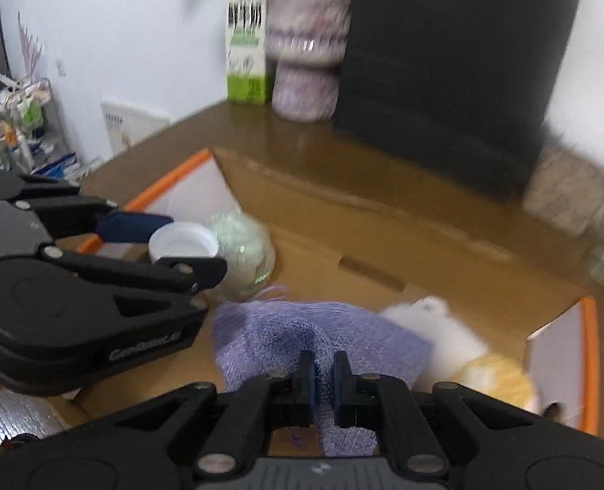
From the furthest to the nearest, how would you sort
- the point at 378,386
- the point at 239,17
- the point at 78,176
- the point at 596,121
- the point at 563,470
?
1. the point at 78,176
2. the point at 239,17
3. the point at 596,121
4. the point at 378,386
5. the point at 563,470

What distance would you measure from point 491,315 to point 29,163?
192.1cm

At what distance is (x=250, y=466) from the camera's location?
0.054 metres

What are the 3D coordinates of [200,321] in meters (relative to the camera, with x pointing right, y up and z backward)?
(-0.040, -0.029, -0.133)

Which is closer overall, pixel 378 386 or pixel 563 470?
pixel 563 470

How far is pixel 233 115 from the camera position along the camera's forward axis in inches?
20.85

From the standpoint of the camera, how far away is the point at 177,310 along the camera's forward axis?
0.121 meters

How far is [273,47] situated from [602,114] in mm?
465

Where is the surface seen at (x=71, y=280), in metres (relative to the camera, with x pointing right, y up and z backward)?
(-0.075, -0.010, -0.097)

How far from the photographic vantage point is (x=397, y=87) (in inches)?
15.63

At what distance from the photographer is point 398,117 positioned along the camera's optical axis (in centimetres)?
41.7

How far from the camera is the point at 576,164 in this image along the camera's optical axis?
0.305 meters

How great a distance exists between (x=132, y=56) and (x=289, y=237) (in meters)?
0.886

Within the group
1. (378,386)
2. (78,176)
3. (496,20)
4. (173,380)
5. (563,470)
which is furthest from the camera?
(78,176)

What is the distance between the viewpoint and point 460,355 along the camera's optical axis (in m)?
0.192

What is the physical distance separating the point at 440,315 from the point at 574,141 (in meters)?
0.277

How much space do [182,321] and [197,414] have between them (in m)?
0.052

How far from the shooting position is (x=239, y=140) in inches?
18.44

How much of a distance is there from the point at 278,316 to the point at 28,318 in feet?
0.340

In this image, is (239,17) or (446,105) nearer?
(446,105)

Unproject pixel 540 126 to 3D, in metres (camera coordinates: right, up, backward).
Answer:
(0.257, 0.137, -0.309)

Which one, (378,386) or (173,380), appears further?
(173,380)

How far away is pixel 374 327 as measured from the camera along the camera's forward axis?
6.25 inches
